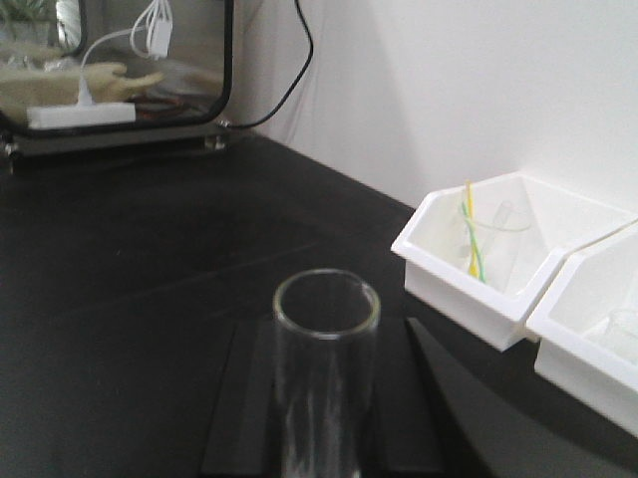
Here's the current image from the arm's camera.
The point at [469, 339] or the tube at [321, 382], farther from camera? the point at [469, 339]
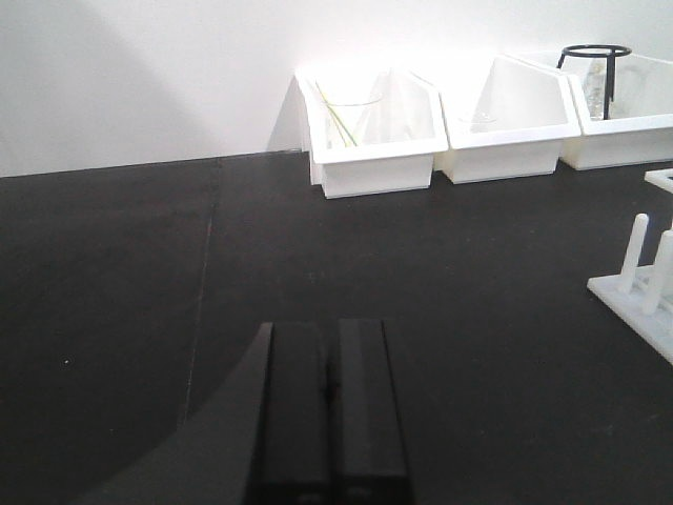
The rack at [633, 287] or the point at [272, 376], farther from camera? the rack at [633, 287]
